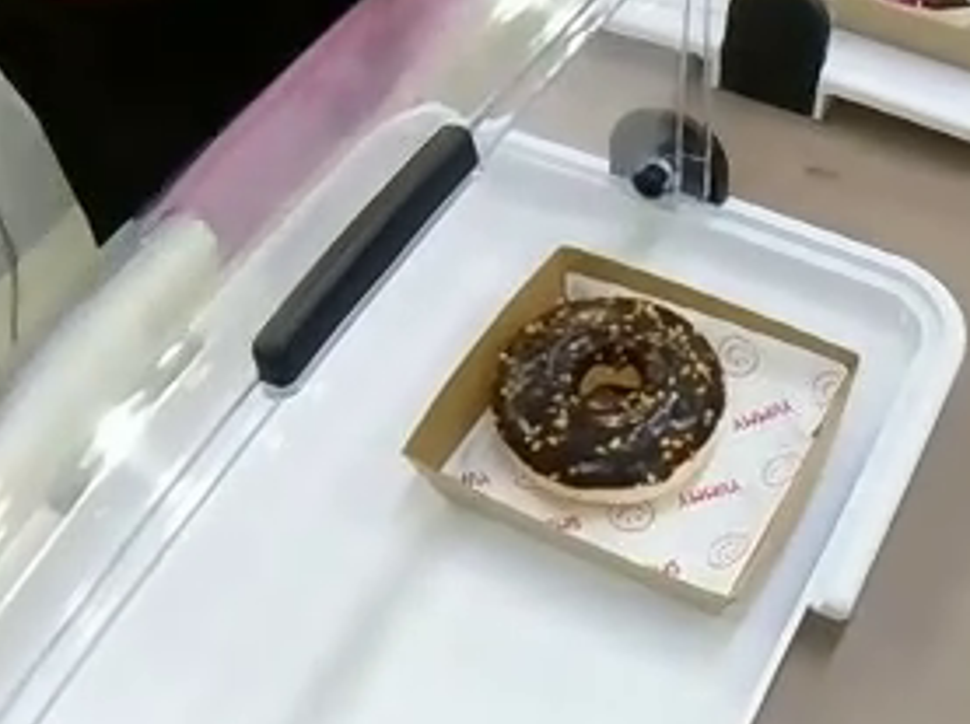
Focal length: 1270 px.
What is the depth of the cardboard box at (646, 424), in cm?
51.6
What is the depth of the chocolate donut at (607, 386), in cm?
50.1
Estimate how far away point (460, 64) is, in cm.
37.3
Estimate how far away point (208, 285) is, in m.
0.327
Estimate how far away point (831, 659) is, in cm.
47.9
